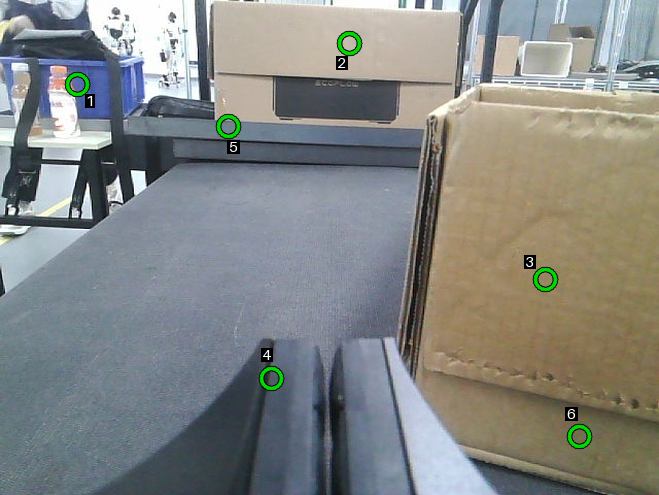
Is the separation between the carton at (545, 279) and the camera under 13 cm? no
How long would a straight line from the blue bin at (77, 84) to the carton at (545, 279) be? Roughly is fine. 168 cm
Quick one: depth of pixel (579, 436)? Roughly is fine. 27 cm
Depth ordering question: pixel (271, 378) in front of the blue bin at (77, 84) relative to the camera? yes
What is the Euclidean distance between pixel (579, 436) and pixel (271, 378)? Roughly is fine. 26 cm
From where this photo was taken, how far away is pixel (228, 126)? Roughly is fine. 106 cm
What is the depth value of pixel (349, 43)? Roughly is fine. 103 cm
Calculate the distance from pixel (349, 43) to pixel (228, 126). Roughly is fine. 30 cm
